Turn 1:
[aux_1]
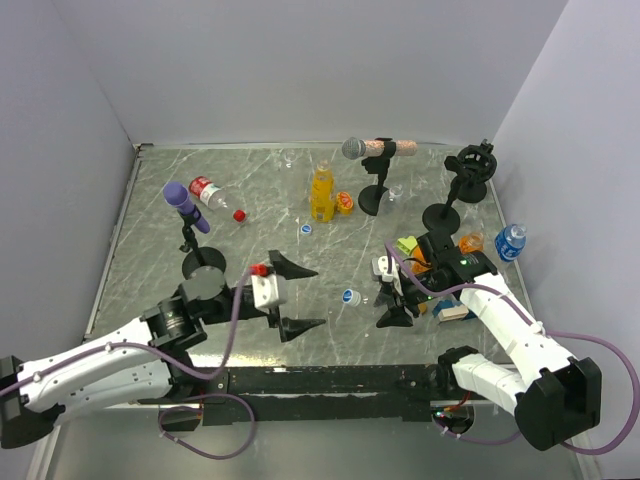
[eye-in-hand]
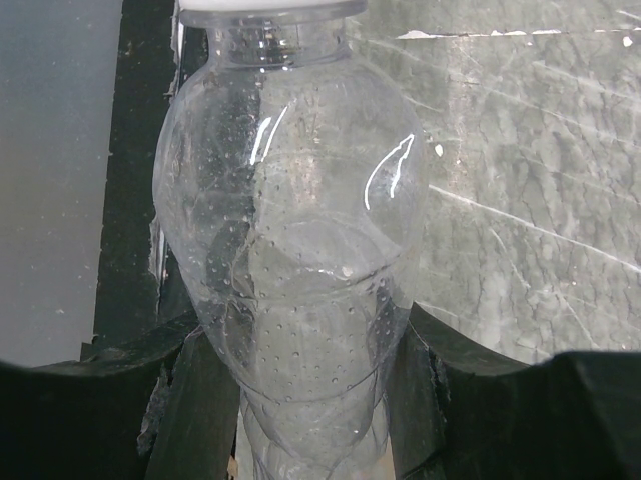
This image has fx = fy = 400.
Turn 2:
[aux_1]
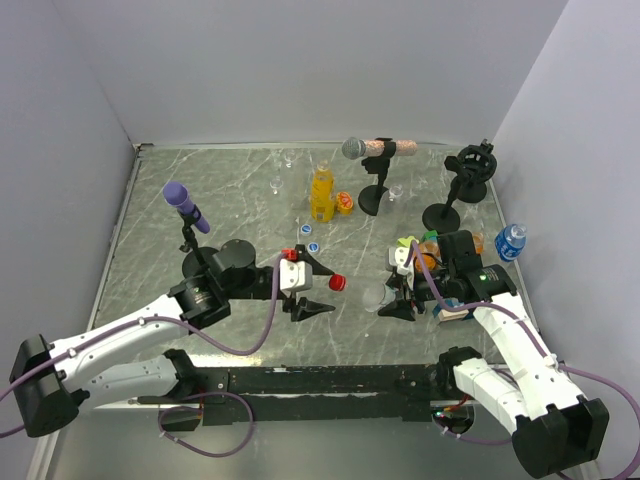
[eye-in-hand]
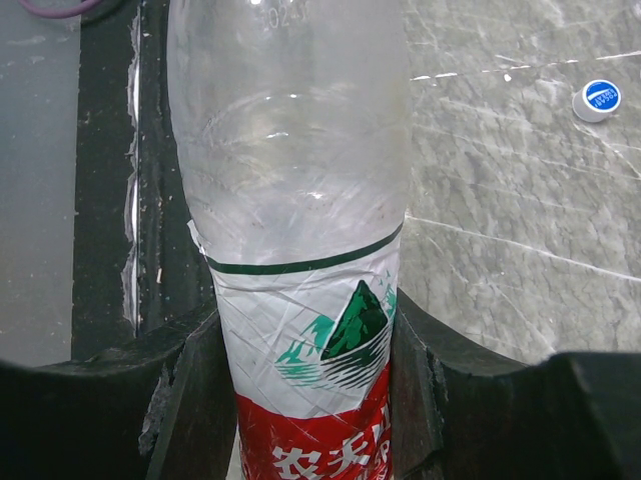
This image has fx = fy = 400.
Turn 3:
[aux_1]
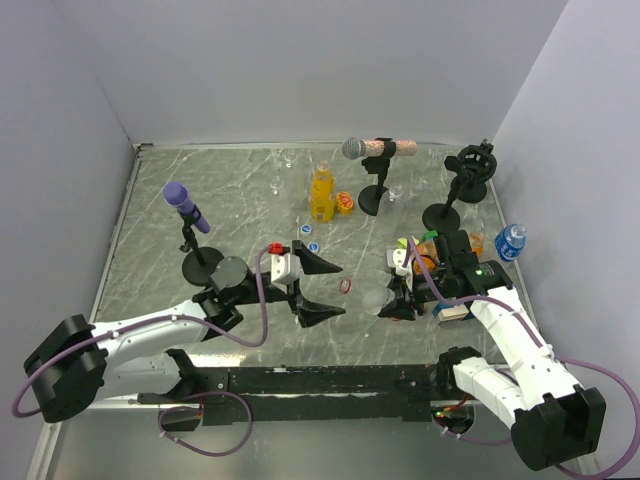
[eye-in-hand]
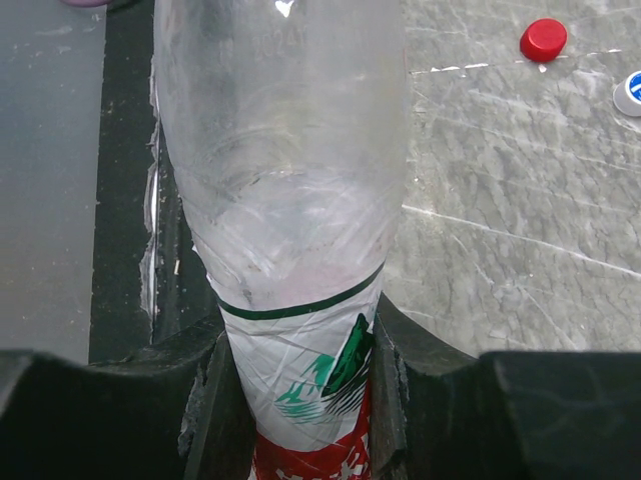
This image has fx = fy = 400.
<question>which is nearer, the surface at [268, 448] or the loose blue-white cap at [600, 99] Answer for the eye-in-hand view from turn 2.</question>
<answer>surface at [268, 448]</answer>
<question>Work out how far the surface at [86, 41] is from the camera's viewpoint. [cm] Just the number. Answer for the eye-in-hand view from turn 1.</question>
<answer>32</answer>
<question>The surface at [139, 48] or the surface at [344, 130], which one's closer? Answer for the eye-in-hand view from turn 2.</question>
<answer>surface at [344, 130]</answer>
